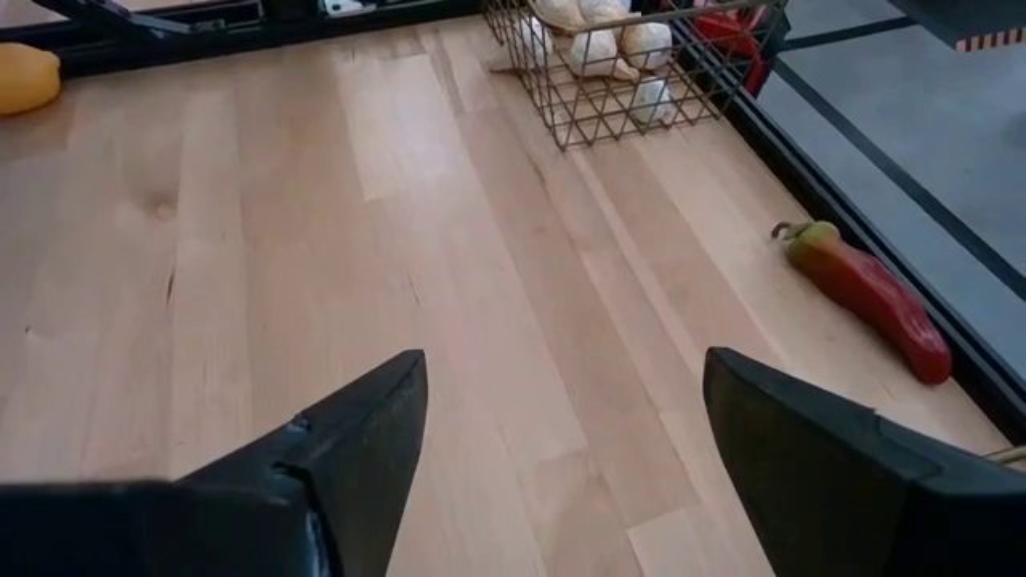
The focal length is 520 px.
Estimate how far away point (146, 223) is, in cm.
39.7
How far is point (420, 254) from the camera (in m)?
0.38
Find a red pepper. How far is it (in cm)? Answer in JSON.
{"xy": [850, 274], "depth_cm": 34.7}
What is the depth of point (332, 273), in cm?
37.2
